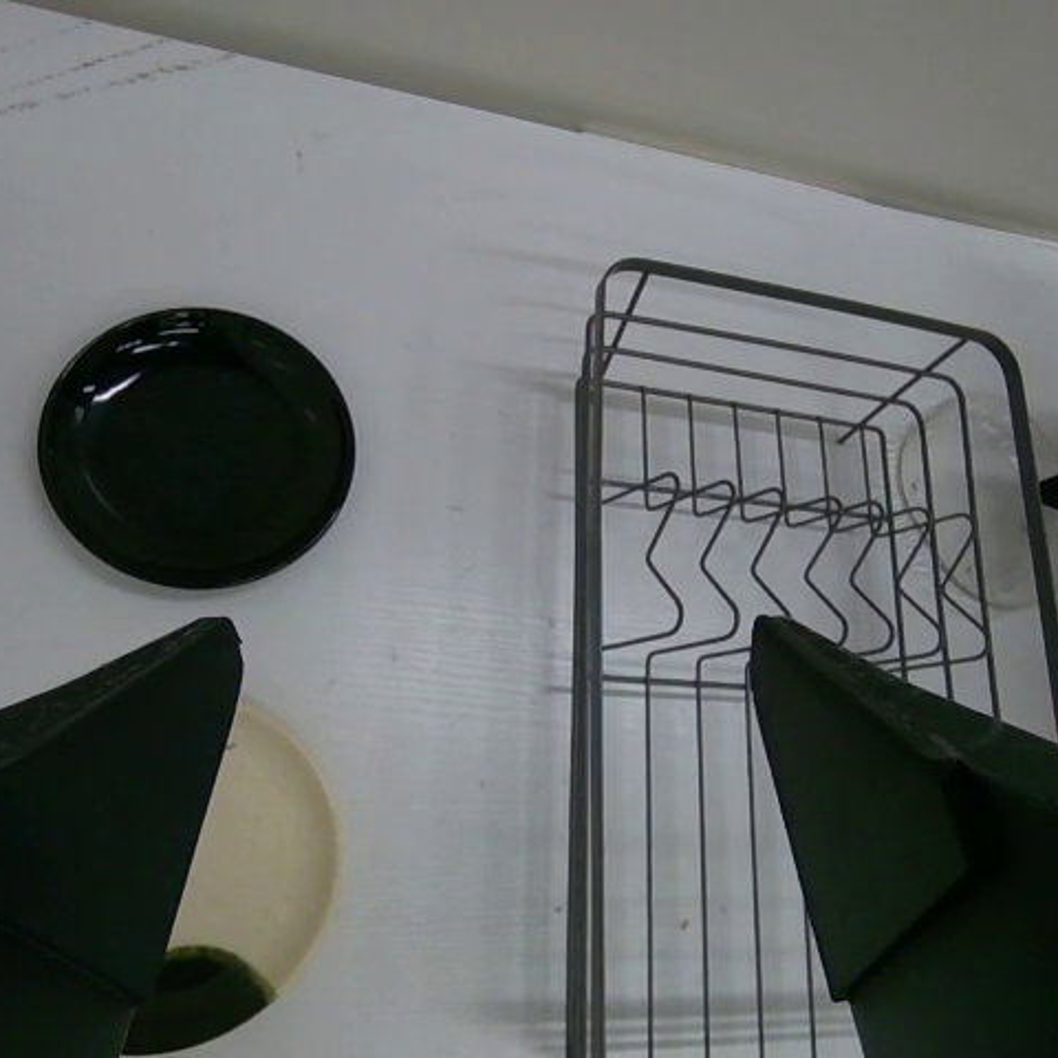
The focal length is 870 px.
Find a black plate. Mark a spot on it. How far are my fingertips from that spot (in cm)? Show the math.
Where the fingertips would meet: at (488, 635), depth ≈ 14.9 cm
Black plate: at (195, 450), depth ≈ 44.0 cm
Ahead = object depth − fingertip depth = 44.0 − 14.9 = 29.1 cm
Right of the fingertips ≈ -16.1 cm
Down from the fingertips ≈ -6.2 cm
Distance = √(ahead² + right² + down²) = √(29.1² + (-16.1)² + (-6.2)²) = 33.8 cm
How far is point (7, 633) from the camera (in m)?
0.398
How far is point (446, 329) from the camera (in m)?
0.505
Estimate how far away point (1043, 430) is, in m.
0.623
